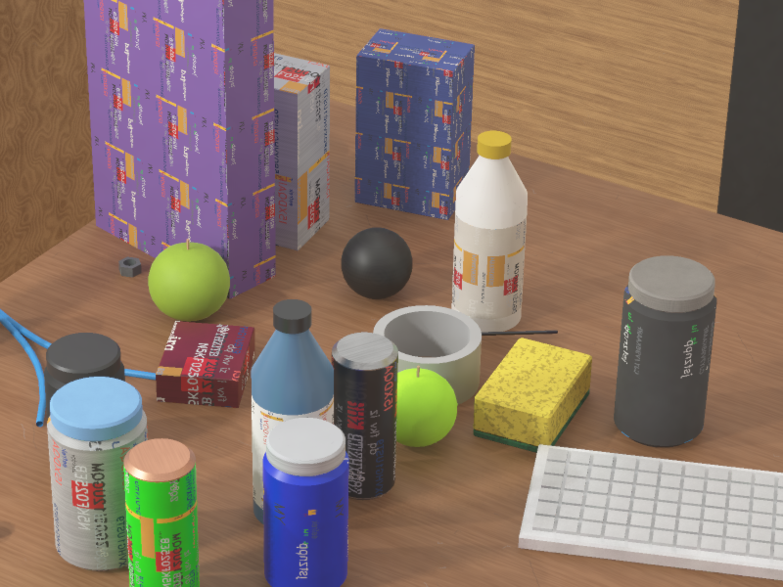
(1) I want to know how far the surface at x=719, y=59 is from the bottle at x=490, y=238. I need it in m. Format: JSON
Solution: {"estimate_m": 2.74}
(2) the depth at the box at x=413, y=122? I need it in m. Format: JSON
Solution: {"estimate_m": 2.26}
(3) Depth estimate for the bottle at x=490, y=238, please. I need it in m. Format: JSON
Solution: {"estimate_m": 2.07}
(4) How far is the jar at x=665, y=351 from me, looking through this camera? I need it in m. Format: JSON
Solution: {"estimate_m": 1.92}
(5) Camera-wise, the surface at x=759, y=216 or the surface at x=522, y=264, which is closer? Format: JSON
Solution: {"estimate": "surface at x=522, y=264"}
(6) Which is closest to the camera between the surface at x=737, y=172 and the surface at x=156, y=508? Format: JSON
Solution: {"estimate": "surface at x=156, y=508"}
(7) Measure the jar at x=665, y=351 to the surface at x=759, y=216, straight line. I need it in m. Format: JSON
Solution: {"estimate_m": 1.76}
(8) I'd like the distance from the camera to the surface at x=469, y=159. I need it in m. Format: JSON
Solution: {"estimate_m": 2.33}
